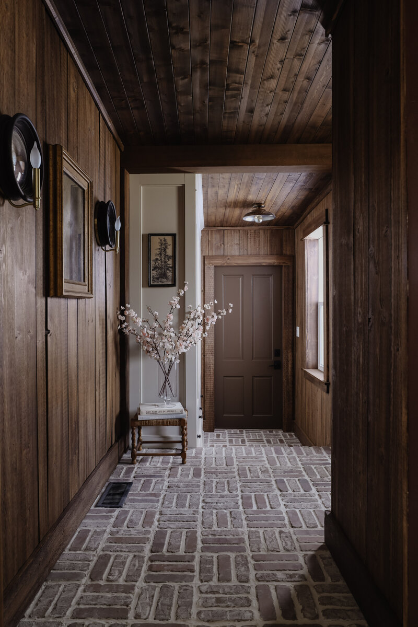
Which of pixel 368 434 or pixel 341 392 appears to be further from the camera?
pixel 341 392

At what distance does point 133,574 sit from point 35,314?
47.4 inches

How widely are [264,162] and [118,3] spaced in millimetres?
1678

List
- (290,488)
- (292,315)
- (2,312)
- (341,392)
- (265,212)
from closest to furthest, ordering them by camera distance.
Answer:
(2,312) < (341,392) < (290,488) < (265,212) < (292,315)

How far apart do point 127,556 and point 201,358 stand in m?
3.74

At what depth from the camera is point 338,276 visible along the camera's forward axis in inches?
76.8

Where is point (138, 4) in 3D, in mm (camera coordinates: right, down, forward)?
(-320, -1395, 1890)

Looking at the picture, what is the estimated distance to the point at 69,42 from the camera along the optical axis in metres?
2.09

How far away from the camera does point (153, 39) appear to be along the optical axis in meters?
2.12

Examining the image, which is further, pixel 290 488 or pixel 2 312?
pixel 290 488

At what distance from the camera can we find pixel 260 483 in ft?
9.18

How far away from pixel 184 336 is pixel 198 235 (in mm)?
1508

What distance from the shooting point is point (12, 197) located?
1517 mm

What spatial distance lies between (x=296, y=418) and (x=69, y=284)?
14.0ft

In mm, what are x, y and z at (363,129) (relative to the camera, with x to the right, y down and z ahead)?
(602, -716, 1633)

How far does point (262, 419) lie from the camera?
5.85 metres

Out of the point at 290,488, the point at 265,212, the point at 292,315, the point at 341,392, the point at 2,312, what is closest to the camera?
the point at 2,312

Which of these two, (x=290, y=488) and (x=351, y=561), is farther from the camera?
(x=290, y=488)

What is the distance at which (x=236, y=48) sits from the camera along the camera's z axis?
2.20 metres

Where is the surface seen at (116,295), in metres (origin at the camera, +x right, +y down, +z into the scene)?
(-0.73, -0.14, 3.33)

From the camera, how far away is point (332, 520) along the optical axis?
6.49ft

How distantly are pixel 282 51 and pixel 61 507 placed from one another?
2587 mm

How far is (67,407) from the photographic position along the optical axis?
214cm
